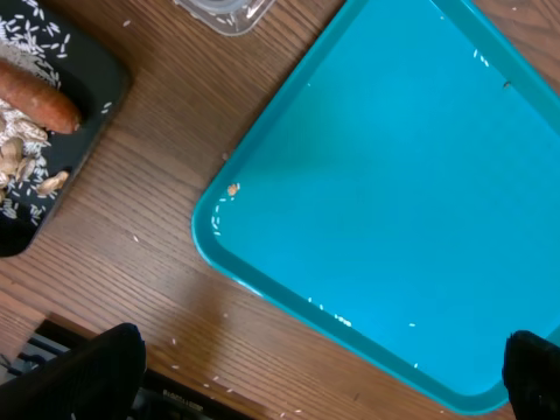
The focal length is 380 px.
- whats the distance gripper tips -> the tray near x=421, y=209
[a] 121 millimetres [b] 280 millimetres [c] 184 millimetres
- [b] 280 millimetres
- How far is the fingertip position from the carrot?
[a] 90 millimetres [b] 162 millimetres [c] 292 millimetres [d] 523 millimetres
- [c] 292 millimetres
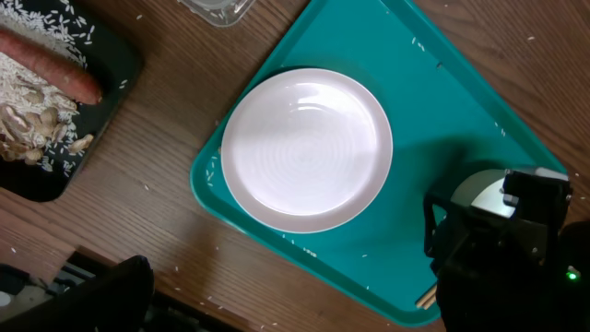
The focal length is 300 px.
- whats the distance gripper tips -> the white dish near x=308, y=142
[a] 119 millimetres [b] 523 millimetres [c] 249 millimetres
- [c] 249 millimetres
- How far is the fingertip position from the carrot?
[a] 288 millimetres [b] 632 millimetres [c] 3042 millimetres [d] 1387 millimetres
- [a] 288 millimetres
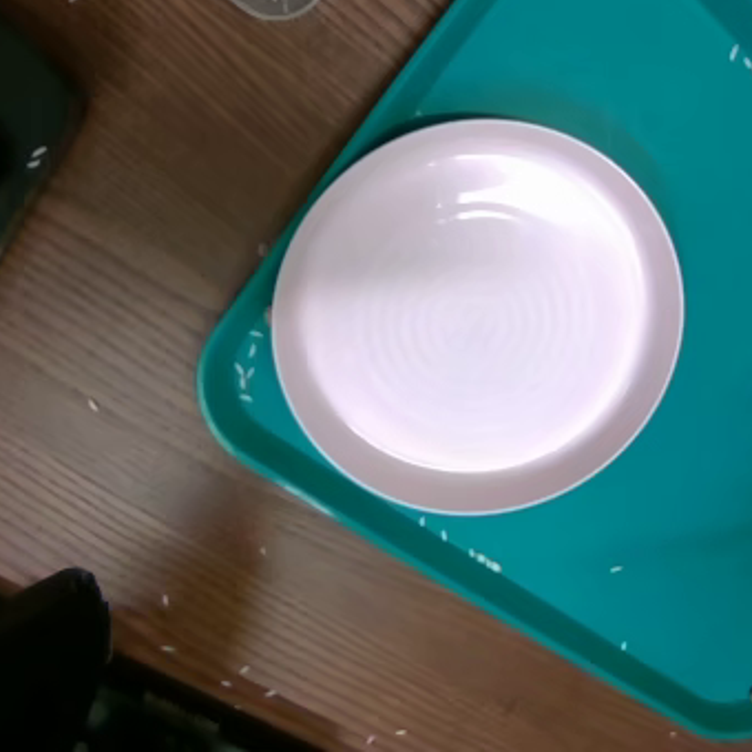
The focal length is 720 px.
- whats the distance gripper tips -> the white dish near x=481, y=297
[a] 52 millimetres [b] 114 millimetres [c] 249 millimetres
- [c] 249 millimetres
